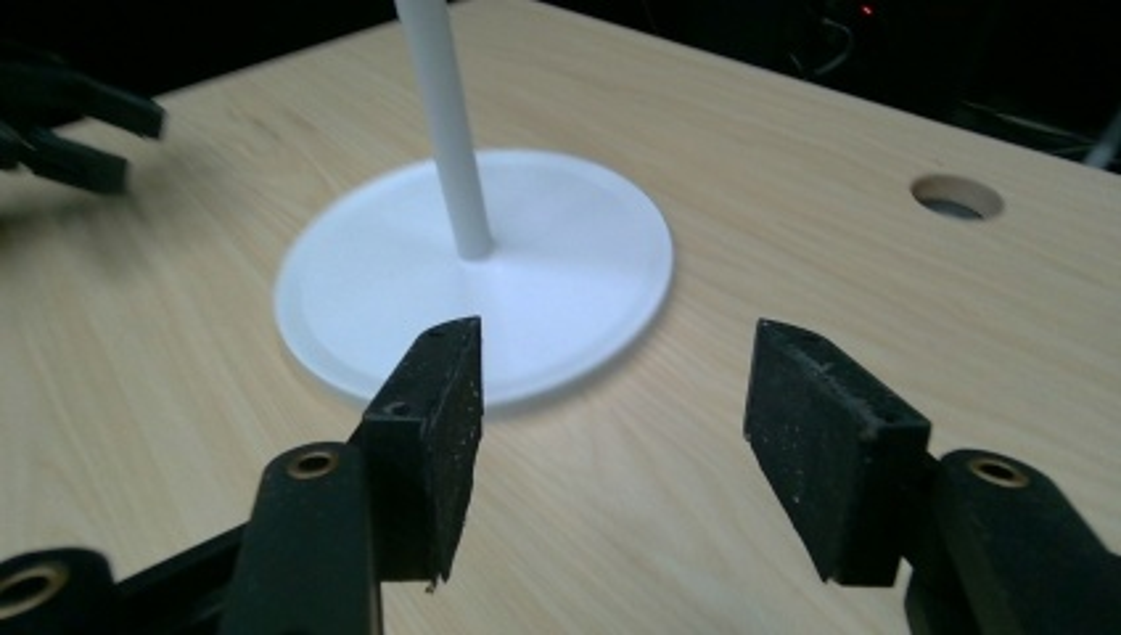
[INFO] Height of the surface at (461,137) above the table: 8.1 cm
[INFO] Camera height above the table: 20.5 cm
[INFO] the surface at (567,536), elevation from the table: 0.0 cm
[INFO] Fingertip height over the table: 11.9 cm
